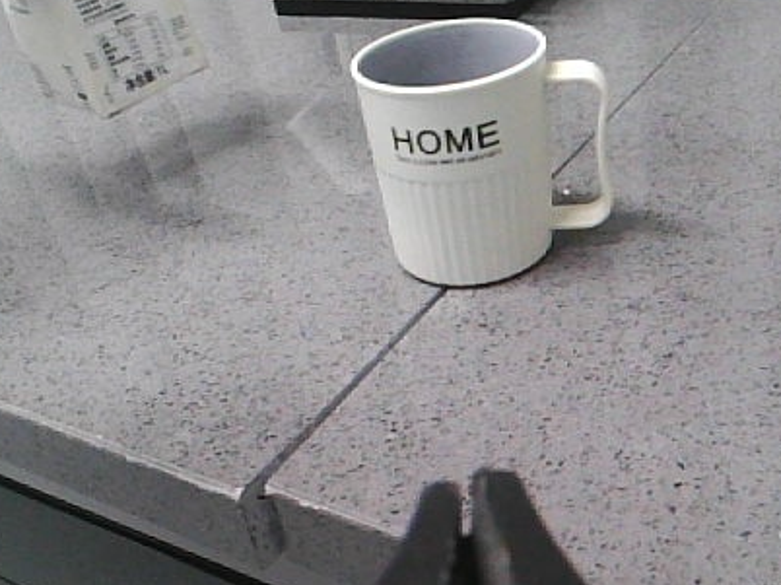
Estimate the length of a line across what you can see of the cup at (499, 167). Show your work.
Physical size ≈ 11.2 cm
Endpoints: (464, 21), (524, 268)
Apparent size = √((524 − 464)² + (268 − 21)²) = 254 px
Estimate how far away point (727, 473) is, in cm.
31.5
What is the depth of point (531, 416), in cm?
35.2
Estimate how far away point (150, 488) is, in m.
0.37
